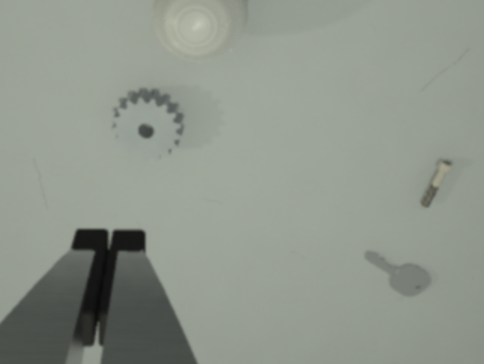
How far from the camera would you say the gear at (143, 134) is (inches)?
16.0 inches
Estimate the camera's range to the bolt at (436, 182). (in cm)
42.4 centimetres
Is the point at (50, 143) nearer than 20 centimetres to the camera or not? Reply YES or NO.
NO
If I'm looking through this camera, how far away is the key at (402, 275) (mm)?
472 millimetres
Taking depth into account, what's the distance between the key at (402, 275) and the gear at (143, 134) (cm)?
22.2 centimetres
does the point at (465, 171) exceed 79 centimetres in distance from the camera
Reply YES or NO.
NO
